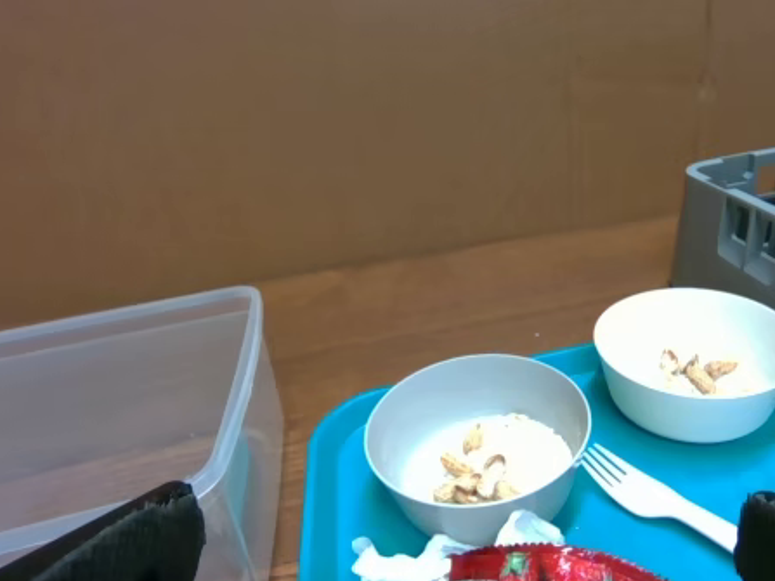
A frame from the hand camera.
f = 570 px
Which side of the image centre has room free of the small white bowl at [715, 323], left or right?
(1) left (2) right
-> 1
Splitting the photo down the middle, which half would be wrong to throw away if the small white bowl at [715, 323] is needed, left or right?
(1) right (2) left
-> 1
